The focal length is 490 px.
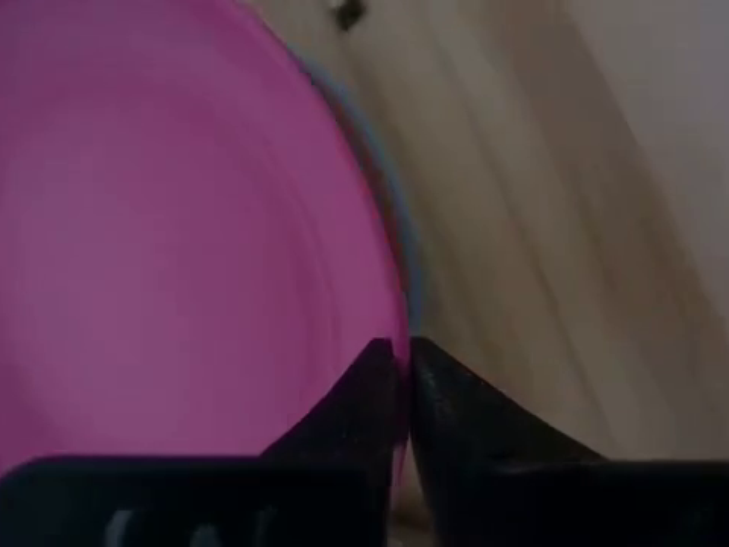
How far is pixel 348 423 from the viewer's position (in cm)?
6.7

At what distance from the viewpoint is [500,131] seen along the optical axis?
203mm

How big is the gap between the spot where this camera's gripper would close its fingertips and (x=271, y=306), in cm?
5.0

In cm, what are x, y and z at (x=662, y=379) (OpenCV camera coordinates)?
(11.3, 4.0, 18.5)

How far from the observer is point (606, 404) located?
0.642 feet

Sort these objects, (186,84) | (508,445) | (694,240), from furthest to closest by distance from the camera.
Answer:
1. (694,240)
2. (186,84)
3. (508,445)

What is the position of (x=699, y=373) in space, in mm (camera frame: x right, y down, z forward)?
(123, 37, 179)

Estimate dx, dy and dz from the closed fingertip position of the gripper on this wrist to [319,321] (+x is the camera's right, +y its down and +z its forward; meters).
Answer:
(-0.022, -0.007, 0.024)

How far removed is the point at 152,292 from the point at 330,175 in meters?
0.074

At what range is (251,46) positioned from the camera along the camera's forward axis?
0.391 ft

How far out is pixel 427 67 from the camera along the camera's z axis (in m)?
0.215

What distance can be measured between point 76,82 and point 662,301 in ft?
0.691

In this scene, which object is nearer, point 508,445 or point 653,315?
point 508,445

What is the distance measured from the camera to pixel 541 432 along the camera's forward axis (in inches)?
2.54

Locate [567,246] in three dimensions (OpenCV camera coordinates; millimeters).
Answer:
(81, -11, 196)

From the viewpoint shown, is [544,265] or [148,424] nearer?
[148,424]

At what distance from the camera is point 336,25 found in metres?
0.234

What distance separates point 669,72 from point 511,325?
11.0cm

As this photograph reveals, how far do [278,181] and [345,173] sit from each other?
0.079ft

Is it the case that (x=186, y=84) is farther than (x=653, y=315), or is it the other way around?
(x=653, y=315)

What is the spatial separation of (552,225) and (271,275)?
11.9cm

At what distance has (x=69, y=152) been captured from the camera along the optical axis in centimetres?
15.3

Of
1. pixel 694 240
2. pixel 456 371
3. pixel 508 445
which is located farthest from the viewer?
pixel 694 240

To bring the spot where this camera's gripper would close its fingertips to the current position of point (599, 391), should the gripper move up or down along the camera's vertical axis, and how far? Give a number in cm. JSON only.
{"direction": "down", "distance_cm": 2.7}

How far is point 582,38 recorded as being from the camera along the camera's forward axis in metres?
0.185

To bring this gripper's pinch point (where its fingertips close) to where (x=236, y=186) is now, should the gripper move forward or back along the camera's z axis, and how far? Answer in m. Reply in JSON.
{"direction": "forward", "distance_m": 0.028}

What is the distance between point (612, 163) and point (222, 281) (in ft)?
0.485
